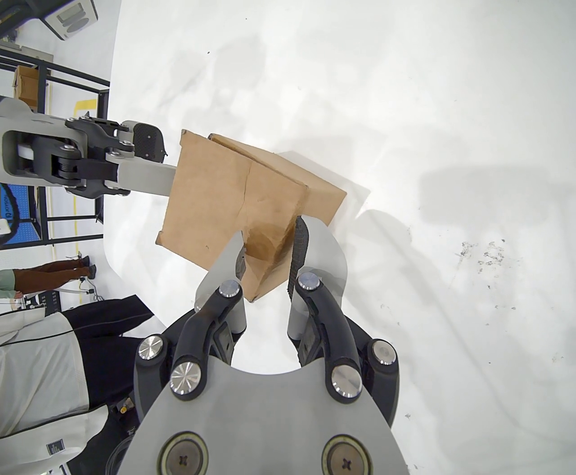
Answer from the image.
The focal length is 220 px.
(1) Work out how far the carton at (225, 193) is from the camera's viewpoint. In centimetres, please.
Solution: 12.3 cm
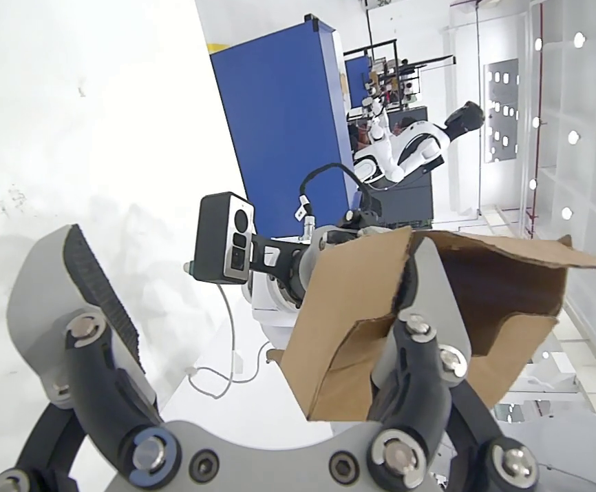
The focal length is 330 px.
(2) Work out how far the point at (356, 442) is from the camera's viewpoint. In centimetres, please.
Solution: 6.5 cm
